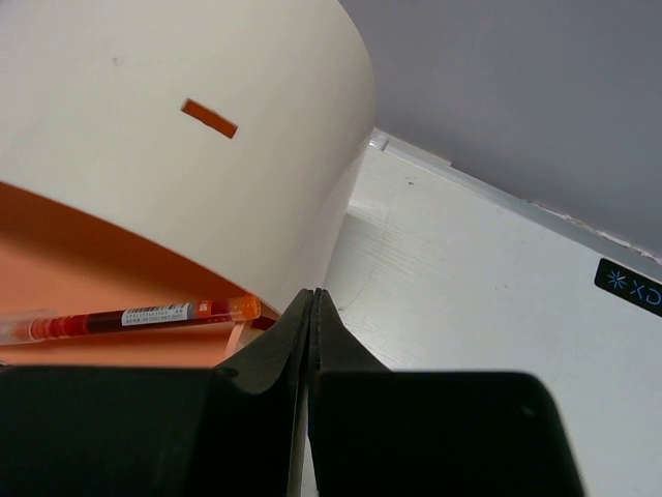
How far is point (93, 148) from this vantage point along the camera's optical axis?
0.474ft

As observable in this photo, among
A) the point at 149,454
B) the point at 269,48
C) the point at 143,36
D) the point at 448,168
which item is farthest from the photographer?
the point at 448,168

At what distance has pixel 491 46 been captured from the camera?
326mm

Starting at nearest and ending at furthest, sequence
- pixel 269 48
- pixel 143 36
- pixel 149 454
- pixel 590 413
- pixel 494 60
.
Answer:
pixel 149 454 < pixel 143 36 < pixel 269 48 < pixel 494 60 < pixel 590 413

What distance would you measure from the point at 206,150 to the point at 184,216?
2.9 cm

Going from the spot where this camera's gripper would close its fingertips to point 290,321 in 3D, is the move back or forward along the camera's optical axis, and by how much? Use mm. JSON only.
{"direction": "back", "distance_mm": 38}

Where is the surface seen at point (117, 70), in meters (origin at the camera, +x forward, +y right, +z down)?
(0.157, -0.084, -0.072)

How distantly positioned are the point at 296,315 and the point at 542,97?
0.332m

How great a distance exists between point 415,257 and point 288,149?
0.249m

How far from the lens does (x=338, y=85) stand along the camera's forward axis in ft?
0.709

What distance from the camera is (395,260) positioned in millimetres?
404

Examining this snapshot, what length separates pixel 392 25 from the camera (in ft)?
1.161

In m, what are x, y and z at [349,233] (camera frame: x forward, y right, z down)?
(0.412, 0.018, -0.022)

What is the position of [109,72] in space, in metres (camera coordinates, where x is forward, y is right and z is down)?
(0.156, -0.086, -0.071)

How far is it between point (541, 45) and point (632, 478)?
365 millimetres

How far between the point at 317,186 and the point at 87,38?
11.3cm

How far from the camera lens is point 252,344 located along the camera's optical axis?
95 millimetres

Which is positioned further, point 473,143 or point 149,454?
point 473,143

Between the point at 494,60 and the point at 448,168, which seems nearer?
the point at 494,60

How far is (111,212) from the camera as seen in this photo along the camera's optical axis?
13.9 centimetres

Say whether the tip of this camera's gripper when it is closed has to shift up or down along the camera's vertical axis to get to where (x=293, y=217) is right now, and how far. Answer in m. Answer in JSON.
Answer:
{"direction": "up", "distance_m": 0.034}

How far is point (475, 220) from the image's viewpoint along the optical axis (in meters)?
0.424

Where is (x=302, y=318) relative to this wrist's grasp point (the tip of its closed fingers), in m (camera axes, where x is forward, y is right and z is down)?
(-0.034, -0.002, 0.001)

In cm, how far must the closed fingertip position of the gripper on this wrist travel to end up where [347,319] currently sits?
23.7

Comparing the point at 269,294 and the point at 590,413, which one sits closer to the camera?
the point at 269,294

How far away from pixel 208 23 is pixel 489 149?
0.330m

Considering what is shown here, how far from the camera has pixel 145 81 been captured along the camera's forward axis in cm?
15.8
